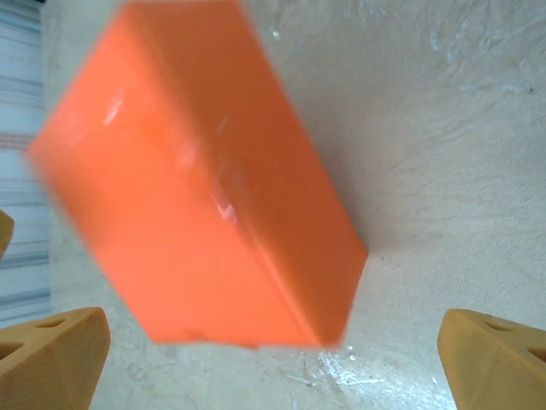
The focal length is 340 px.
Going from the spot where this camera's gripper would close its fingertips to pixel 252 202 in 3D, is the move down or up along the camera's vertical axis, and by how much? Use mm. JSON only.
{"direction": "up", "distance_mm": 34}

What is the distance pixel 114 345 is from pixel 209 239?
379mm

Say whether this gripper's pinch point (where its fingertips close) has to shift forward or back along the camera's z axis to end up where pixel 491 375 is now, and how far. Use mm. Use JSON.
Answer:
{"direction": "back", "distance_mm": 21}

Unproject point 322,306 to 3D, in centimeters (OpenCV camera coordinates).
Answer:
(2.2, 4.3, 13.9)

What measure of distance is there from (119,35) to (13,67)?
69.3 cm

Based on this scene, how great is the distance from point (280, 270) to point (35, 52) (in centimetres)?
75.2

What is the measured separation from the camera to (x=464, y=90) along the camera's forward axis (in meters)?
0.154

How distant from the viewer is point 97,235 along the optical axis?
0.193m

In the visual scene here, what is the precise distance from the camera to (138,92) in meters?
0.119

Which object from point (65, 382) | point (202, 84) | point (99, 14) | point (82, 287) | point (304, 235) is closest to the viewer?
point (65, 382)

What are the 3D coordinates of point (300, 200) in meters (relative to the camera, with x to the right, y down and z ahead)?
(0.013, -0.001, 0.149)

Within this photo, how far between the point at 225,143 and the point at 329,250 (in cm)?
7.0

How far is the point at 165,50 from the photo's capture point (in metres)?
0.114

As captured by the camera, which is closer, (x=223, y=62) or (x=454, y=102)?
(x=223, y=62)

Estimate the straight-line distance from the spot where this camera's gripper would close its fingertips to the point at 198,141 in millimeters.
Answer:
66

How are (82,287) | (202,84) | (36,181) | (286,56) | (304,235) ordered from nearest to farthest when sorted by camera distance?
(202,84) → (304,235) → (286,56) → (82,287) → (36,181)

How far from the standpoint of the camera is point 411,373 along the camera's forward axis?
17.4 cm

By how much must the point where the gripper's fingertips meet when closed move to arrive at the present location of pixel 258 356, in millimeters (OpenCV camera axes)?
(-10, 81, 157)

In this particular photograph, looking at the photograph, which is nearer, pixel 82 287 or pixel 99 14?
pixel 99 14

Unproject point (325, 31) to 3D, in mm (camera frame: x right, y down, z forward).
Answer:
(33, -105, 205)

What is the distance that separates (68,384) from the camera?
7.9 centimetres

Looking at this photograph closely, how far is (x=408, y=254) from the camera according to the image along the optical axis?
174 mm

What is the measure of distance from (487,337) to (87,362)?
9.7cm

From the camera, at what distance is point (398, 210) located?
0.580 feet

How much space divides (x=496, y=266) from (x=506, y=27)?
4.08 inches

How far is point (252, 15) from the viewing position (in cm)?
24.7
